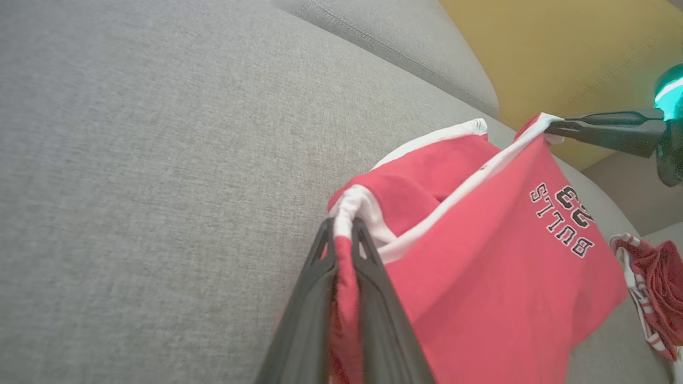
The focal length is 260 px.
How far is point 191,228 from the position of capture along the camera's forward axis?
110 mm

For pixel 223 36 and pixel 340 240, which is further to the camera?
pixel 223 36

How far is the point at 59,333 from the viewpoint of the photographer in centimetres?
7.7

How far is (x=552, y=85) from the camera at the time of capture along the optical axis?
22.48 inches

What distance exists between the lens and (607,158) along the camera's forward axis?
65.8cm

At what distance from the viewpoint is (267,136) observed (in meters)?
0.154

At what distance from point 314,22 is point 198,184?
0.415 meters

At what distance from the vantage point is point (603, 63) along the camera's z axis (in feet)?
1.625

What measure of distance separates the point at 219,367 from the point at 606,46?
2.583 ft

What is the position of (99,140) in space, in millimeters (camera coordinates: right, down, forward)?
(-108, -20, 114)

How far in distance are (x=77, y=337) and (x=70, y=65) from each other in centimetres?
13.4

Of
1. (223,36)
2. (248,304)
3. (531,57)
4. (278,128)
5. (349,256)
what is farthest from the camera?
(531,57)

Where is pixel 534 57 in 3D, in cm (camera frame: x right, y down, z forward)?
(47.7, -31.2, 62.1)

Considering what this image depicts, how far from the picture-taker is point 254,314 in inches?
4.11

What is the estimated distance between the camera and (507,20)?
718 millimetres

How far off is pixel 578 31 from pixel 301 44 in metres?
0.673

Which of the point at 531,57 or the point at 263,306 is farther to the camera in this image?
the point at 531,57

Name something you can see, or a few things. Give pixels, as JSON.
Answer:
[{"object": "bright red white-trimmed jersey", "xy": [480, 266]}]
